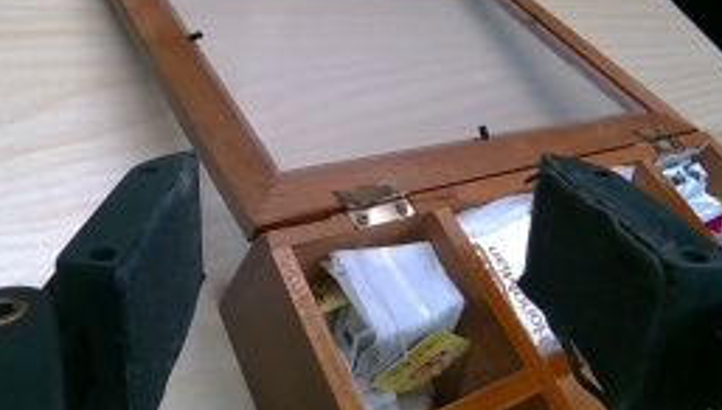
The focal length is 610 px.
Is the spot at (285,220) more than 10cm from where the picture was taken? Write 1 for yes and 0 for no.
1
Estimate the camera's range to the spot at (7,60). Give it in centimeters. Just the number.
22.7
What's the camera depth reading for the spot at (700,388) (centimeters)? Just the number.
7.7
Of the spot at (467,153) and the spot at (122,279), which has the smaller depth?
spot at (122,279)
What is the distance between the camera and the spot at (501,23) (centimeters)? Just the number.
40.3
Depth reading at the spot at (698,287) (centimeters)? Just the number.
7.3
